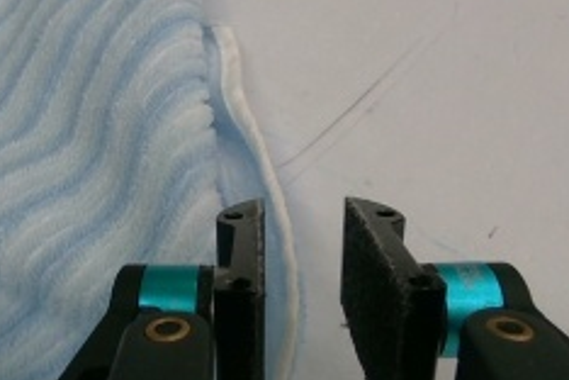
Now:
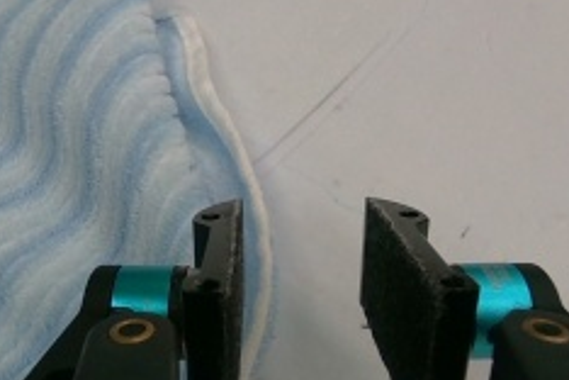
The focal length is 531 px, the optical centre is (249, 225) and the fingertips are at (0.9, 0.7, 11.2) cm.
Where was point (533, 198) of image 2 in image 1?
[558, 202]
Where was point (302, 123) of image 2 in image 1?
[335, 125]
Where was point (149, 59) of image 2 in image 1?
[195, 64]
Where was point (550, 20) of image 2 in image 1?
out of view
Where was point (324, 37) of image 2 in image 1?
[357, 43]
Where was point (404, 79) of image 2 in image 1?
[433, 84]
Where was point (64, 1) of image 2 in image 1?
[127, 9]
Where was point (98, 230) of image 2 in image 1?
[129, 229]
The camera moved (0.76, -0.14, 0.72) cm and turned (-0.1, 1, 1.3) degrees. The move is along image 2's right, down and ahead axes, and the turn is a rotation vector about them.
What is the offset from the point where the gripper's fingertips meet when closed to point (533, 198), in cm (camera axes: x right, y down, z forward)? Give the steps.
Same point in image 1: (558, 202)
Lens distortion: small, but the point shifts too little to triangulate reliably
Estimated depth ≈ 14.7 cm
Right of the camera = (x − centre x) × depth / focal length = (533 − 249) × 14.7 / 531 = 7.9 cm
Down from the camera = (y − centre y) × depth / focal length = (198 − 225) × 14.7 / 531 = -0.7 cm
Offset = (right, down, depth) − fingertips = (7.9, -0.7, 14.7) − (0.9, 0.7, 11.2) = (7.0, -1.4, 3.5) cm
Between the fingers? no
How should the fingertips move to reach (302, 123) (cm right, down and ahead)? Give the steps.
Same point in image 1: (335, 125)
Lens distortion: small
Corrected for the turn = (335, 125) rotated by (0.1, -1, -1.3) degrees = (323, 122)
Parallax in x = 323 − 302 = 21 px
Pixels from centre = 323 − 249 = 74 px
Depth = (focal length × move right − pixels from centre × move ahead) / parallax = (531 × 0.76 − 74 × 0.72) / 21 = (403.56 − 53.28) / 21 = 350.28 / 21 = 16.7 cm
Right of the camera = (x − centre x) × depth / focal length = (302 − 249) × 16.7 / 531 = 1.7 cm
Down from the camera = (y − centre y) × depth / focal length = (123 − 225) × 16.7 / 531 = -3.2 cm
Offset = (right, down, depth) − fingertips = (1.7, -3.2, 16.7) − (0.9, 0.7, 11.2) = (0.8, -3.9, 5.5) cm
Between the fingers? no
